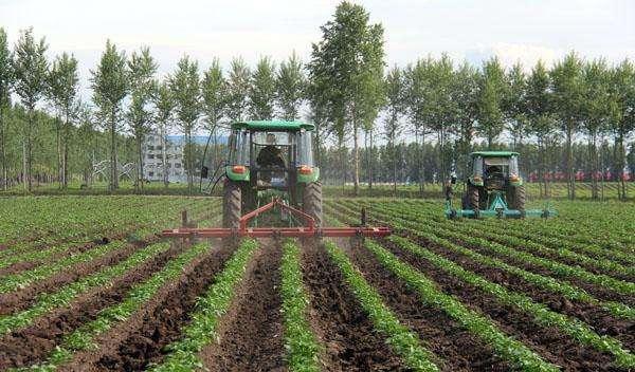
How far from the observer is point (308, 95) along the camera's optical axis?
6175 cm

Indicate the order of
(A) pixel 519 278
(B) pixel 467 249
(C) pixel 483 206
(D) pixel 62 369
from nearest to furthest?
(D) pixel 62 369
(A) pixel 519 278
(B) pixel 467 249
(C) pixel 483 206

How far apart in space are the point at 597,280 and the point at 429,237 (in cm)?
826

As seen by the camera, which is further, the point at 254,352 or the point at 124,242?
the point at 124,242

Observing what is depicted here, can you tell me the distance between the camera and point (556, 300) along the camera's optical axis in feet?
36.3

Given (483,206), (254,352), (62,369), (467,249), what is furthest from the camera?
(483,206)

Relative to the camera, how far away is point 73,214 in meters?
31.9

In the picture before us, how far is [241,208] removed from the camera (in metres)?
19.6

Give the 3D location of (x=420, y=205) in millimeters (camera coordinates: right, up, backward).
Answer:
(6078, -1153, -41219)

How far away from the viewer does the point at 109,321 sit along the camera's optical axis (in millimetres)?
9016

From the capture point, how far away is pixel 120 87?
60500 mm

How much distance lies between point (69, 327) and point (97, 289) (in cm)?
290

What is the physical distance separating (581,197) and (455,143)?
1185 cm

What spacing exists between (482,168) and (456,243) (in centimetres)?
884

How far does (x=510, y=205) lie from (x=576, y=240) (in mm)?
7530

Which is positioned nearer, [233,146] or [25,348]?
[25,348]

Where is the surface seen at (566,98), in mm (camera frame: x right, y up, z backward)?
(19612, 6870, -55062)

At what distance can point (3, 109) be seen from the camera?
57812 millimetres

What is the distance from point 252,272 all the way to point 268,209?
576 centimetres

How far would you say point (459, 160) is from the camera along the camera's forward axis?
63.8 metres

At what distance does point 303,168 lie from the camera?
60.6 feet

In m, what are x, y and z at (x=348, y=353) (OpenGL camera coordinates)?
(0.36, -1.95, -8.12)

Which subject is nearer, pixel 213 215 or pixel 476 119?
pixel 213 215
